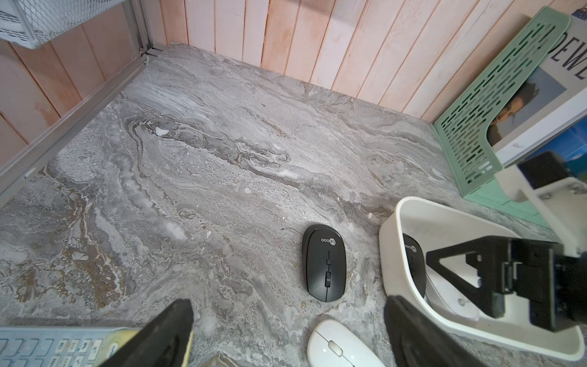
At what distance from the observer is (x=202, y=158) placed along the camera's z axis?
337 millimetres

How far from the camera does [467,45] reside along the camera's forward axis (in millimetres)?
471

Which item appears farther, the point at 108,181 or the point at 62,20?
the point at 108,181

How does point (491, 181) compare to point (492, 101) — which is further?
point (492, 101)

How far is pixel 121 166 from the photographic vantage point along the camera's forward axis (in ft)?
0.97

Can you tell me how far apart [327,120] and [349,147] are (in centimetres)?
8.4

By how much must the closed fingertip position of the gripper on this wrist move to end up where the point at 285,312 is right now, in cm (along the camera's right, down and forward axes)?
(-0.4, 8.9, 14.9)

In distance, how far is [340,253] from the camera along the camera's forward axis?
0.895ft

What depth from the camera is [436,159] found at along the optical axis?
50.1cm

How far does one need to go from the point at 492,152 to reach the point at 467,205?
10.8 centimetres

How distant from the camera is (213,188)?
311 mm

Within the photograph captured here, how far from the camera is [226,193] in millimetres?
312

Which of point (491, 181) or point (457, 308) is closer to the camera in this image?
point (457, 308)

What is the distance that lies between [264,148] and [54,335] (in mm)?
320

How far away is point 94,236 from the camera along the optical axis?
9.41 inches

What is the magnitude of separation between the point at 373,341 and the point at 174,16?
27.25 inches

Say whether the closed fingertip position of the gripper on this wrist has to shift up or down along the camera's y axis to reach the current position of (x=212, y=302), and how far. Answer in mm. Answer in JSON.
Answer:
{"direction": "down", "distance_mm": 71}

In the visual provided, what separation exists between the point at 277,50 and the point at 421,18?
322 millimetres

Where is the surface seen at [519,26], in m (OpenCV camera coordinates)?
(0.494, -0.324, 0.440)

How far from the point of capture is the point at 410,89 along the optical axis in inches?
21.68

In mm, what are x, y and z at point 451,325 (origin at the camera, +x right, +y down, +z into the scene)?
(173, 137, 218)

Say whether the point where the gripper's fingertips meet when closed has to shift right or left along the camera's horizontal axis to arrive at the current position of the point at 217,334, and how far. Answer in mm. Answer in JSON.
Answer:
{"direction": "left", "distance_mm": 75}

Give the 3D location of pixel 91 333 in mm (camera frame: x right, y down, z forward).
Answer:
(-177, 122, 184)

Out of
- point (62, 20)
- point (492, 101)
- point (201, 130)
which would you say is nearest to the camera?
point (62, 20)

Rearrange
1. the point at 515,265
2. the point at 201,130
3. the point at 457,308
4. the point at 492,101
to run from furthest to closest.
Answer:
the point at 492,101 → the point at 201,130 → the point at 457,308 → the point at 515,265

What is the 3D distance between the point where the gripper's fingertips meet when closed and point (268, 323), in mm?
169

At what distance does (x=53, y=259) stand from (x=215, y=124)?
271 mm
